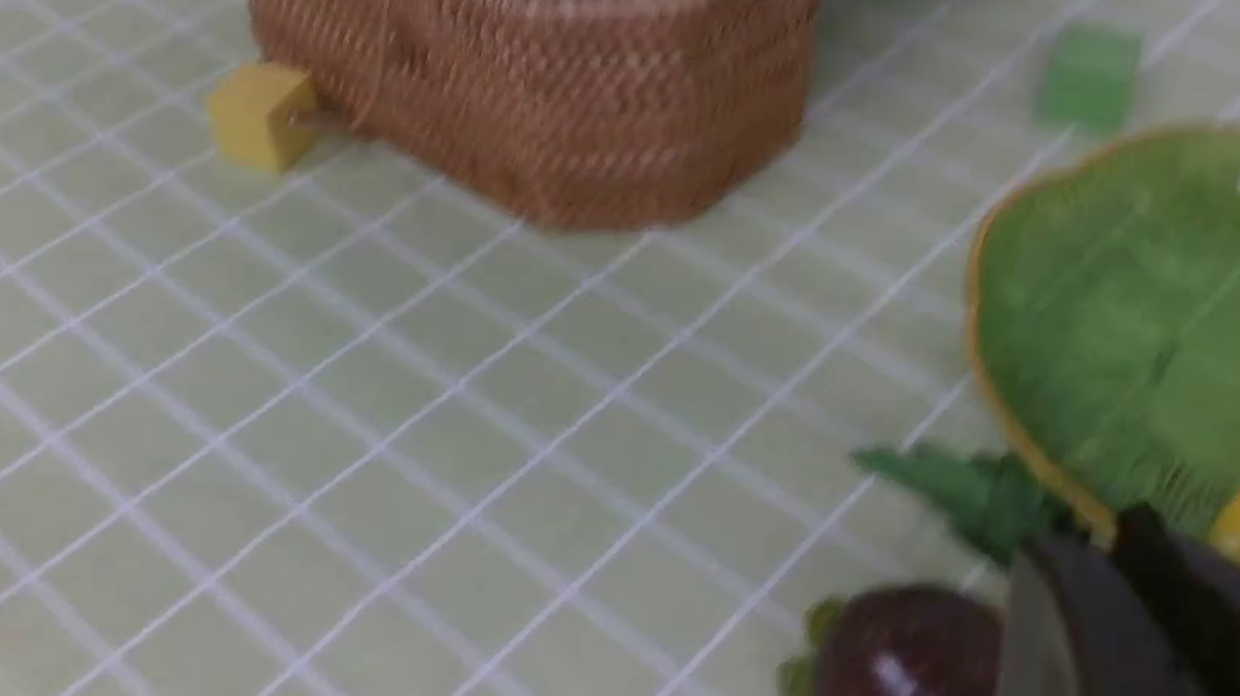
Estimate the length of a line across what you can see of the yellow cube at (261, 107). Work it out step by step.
Actual size: about 4.7 cm
Opposite edges: (257, 63), (267, 170)
Apparent size = sqrt((267 - 257)^2 + (170 - 63)^2) = 107 px
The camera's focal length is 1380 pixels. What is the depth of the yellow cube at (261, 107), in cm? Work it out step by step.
Depth = focal length * actual size / apparent size = 1380 * 4.7 / 107 = 60.6 cm
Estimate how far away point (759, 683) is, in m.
0.431
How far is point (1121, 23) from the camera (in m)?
0.669
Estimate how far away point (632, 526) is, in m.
0.473
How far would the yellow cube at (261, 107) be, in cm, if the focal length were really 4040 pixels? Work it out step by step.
Depth = focal length * actual size / apparent size = 4040 * 4.7 / 107 = 177.5 cm
